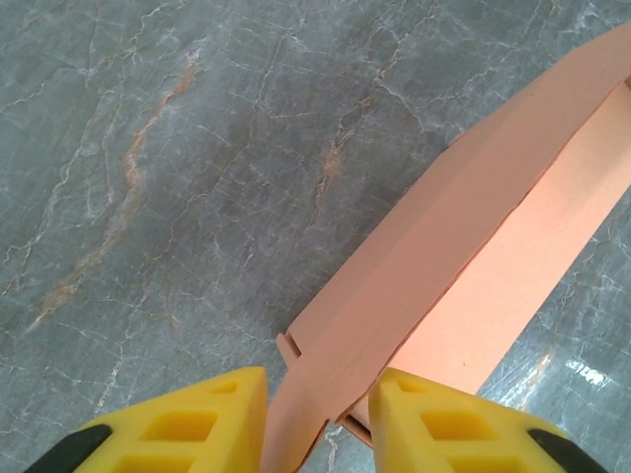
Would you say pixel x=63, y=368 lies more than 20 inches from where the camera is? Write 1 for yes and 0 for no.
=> 0
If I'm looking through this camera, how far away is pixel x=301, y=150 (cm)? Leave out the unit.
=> 23.4
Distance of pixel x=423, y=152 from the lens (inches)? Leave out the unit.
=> 9.5
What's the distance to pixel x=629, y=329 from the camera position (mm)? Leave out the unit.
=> 236
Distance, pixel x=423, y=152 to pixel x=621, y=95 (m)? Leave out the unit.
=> 0.115
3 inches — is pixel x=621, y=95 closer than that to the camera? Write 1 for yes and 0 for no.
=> 0
